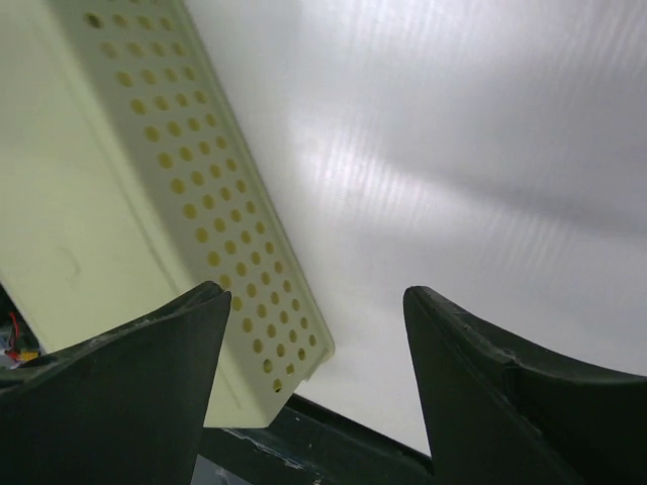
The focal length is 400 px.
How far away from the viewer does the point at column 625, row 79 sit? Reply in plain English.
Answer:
Its depth is about 0.169 metres.
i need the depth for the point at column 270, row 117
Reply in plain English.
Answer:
Depth: 0.237 metres.
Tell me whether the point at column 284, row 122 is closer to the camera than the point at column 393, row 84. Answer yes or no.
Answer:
No.
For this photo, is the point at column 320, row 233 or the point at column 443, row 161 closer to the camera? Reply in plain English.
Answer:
the point at column 443, row 161
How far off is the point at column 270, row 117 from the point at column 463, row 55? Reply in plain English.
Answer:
Roughly 0.111 metres in a straight line.
